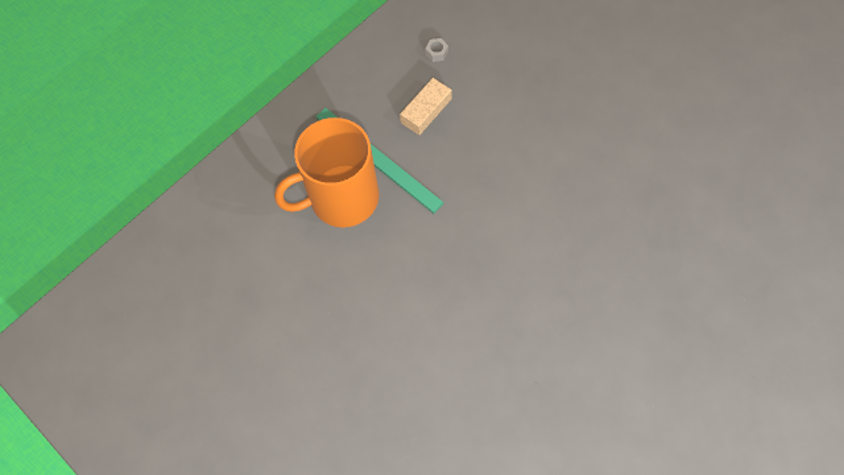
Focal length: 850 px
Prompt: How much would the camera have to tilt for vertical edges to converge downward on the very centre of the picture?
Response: 23 deg

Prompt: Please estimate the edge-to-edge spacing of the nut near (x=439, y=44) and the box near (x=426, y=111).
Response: 3.8 cm

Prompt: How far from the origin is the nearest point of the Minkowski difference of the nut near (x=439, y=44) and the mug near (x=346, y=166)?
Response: 17.6 cm

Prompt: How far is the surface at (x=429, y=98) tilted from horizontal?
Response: 0 deg

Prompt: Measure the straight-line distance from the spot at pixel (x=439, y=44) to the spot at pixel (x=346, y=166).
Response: 20.8 cm

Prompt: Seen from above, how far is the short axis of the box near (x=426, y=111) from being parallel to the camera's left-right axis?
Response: 43 deg

